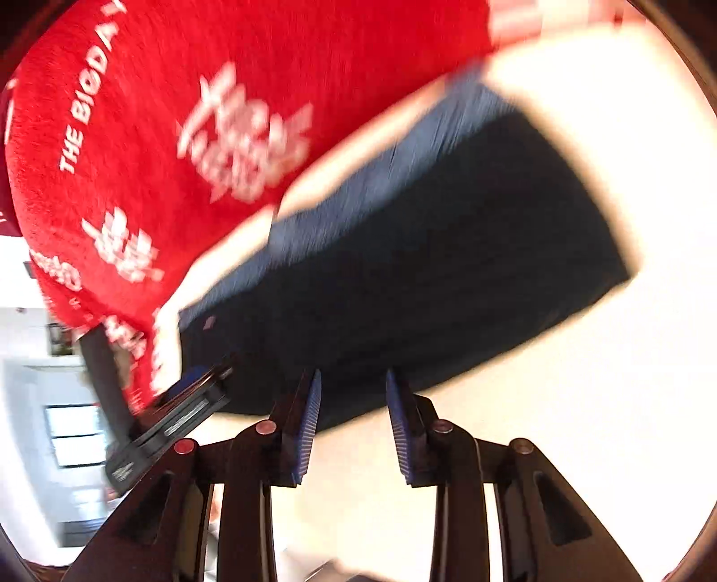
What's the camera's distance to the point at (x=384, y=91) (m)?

0.198

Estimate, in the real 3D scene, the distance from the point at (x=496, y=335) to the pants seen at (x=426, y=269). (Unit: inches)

2.8

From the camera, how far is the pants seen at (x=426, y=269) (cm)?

20.2

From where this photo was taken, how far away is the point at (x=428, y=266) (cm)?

20.1

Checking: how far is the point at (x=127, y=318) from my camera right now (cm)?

68.8

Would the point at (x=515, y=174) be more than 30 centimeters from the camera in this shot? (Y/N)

N.

